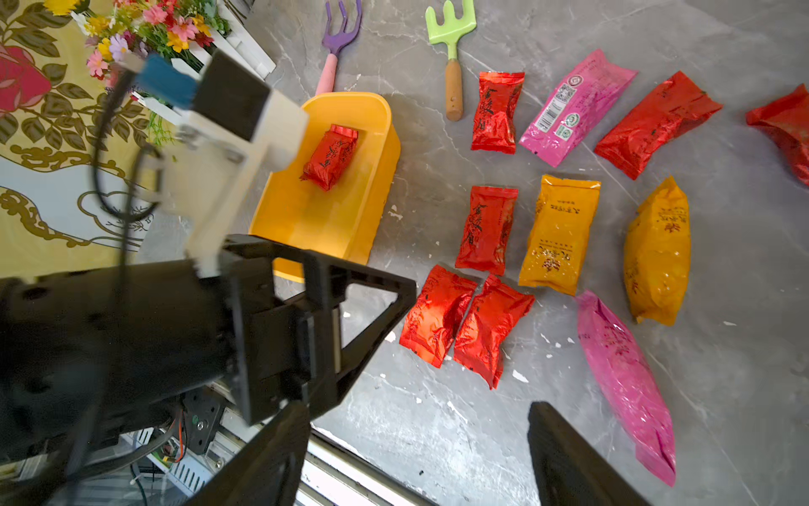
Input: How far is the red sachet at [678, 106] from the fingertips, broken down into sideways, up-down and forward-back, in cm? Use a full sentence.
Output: The fingertips will meet the red sachet at [678, 106] after a gripper-frame move of 25.7 cm right, 8.5 cm up and 24.5 cm forward.
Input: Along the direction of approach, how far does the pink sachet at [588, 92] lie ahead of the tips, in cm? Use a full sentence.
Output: The approach-axis offset between the TCP and the pink sachet at [588, 92] is 28.4 cm.
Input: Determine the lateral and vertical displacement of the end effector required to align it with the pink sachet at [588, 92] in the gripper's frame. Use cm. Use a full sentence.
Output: Before approaching the pink sachet at [588, 92], the arm must first move 18.7 cm right and 9.7 cm up.
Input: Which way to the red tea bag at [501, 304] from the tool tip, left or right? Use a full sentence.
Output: The red tea bag at [501, 304] is positioned to the gripper's right.
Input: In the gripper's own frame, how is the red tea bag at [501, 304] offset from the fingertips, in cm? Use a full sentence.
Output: Measured from the fingertips in the gripper's frame, the red tea bag at [501, 304] lies 8.9 cm right, 8.2 cm down and 17.3 cm forward.
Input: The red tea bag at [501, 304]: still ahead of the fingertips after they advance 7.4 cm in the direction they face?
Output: yes
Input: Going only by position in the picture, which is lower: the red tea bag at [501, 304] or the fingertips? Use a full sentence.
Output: In the picture, the fingertips appear lower than the red tea bag at [501, 304].
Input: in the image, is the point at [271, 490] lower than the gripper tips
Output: Yes.
